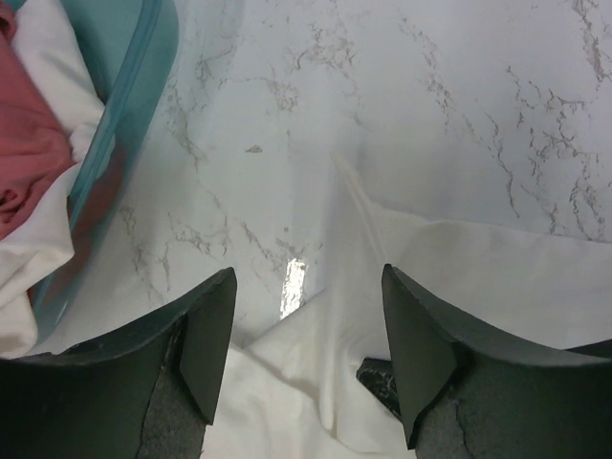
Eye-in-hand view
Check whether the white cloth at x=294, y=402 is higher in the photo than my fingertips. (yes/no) no
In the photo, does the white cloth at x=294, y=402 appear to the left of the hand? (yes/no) yes
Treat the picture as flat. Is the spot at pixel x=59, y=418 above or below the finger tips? below
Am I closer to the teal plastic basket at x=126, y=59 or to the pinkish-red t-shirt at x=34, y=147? teal plastic basket
